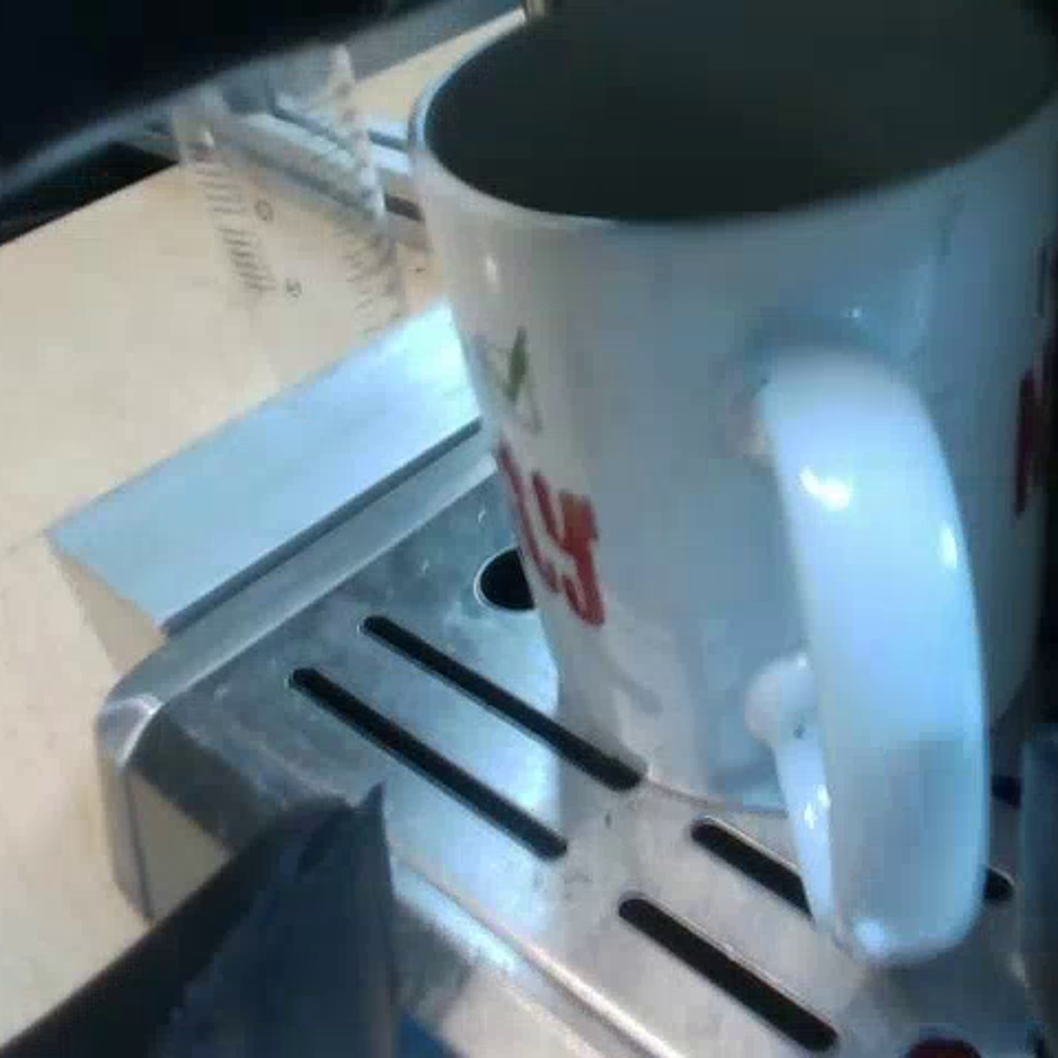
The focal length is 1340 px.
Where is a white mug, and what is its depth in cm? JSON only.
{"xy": [743, 236], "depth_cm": 13.6}
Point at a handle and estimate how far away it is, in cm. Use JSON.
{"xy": [871, 721], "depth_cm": 12.4}
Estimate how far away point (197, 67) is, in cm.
9.5
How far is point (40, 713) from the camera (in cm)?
31.6
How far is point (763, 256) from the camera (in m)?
0.137
